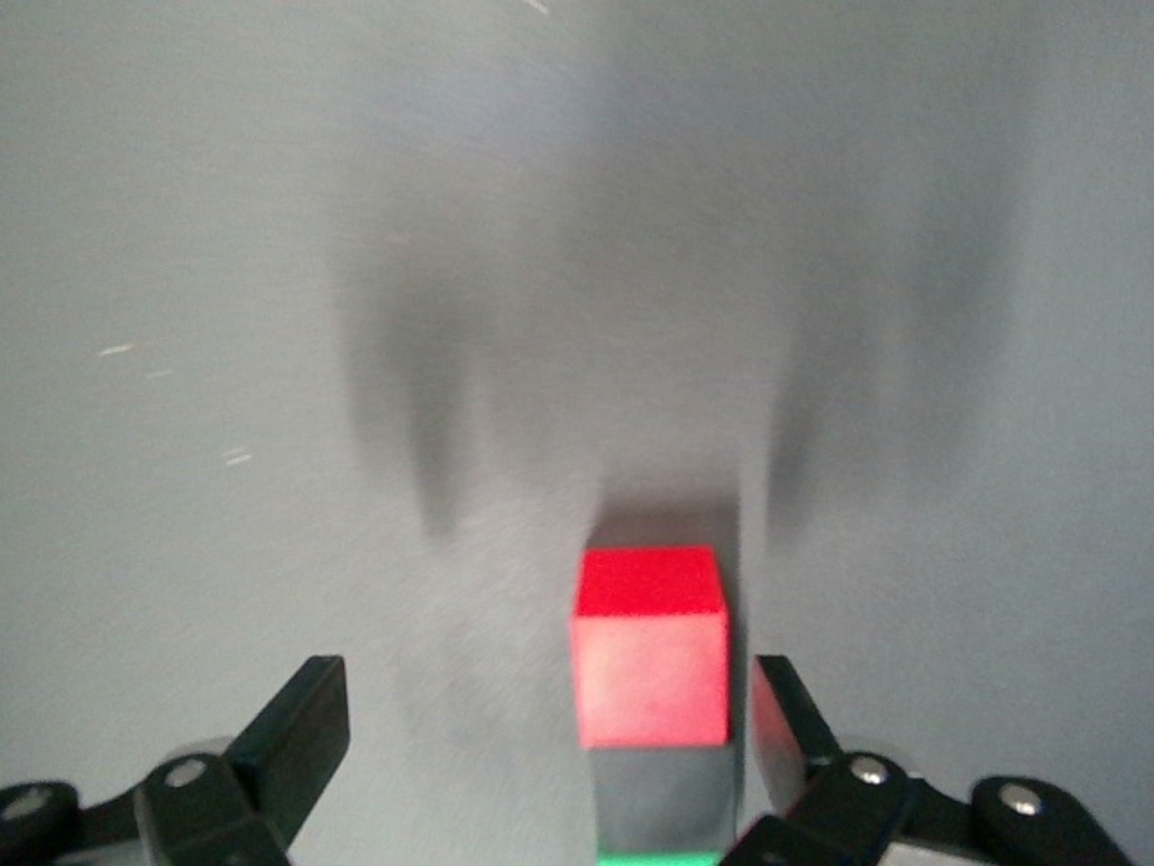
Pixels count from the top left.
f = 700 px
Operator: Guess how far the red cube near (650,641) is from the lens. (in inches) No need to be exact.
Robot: 6 in
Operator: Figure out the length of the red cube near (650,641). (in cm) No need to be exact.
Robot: 5 cm
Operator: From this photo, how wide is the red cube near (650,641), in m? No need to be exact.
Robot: 0.03 m
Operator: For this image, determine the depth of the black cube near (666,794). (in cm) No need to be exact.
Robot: 21 cm
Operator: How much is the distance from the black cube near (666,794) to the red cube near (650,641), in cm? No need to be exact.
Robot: 8 cm
